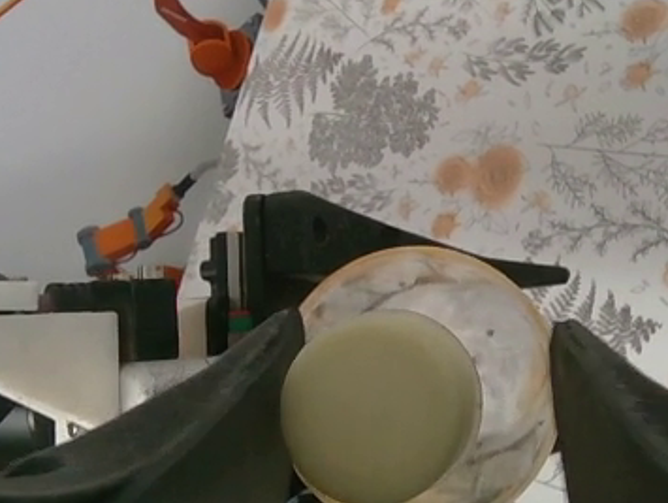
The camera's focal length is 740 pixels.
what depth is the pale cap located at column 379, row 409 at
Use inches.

4.4 in

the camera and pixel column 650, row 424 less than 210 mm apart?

yes

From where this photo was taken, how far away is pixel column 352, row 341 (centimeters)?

11.5 cm

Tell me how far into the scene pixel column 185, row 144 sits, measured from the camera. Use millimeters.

851 mm

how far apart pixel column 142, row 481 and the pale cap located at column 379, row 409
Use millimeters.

47 mm

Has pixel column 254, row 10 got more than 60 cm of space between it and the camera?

yes

